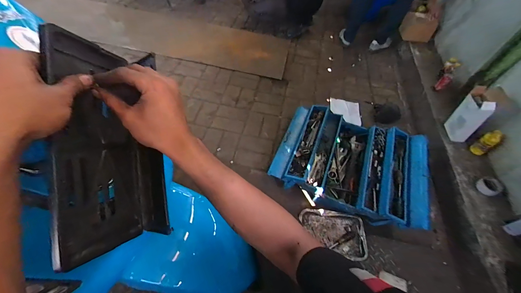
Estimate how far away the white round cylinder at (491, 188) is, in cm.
100.8
